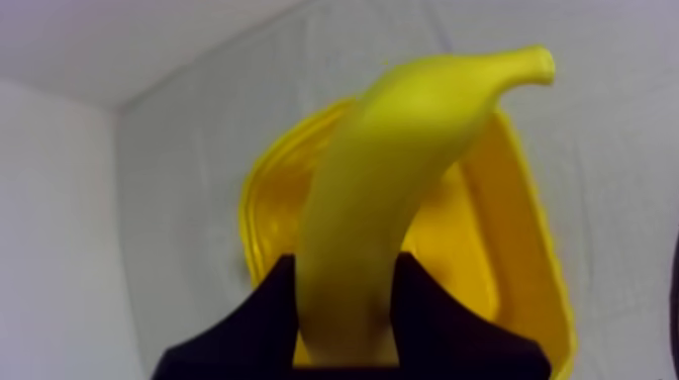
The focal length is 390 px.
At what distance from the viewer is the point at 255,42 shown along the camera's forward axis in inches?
16.86

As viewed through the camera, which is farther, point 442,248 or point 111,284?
point 111,284

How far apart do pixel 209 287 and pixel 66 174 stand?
26.2cm

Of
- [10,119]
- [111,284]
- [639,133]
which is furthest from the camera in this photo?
[111,284]

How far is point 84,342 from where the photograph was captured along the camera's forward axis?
1.288ft

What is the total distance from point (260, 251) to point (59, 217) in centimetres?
33.5

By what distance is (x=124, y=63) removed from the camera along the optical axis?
434mm

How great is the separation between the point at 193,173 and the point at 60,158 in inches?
8.27

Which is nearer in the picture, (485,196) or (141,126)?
(485,196)

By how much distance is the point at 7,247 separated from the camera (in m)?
0.327

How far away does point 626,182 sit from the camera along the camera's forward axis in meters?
0.264

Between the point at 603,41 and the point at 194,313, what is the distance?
50.7 centimetres

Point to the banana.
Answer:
(404, 193)

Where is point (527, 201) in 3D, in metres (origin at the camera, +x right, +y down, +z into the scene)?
(0.106, 0.005, 0.202)

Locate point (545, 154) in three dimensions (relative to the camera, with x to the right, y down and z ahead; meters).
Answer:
(0.174, -0.033, 0.297)

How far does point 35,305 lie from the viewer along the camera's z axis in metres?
0.345

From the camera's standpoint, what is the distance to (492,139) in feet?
0.749

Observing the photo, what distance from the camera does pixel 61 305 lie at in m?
0.378
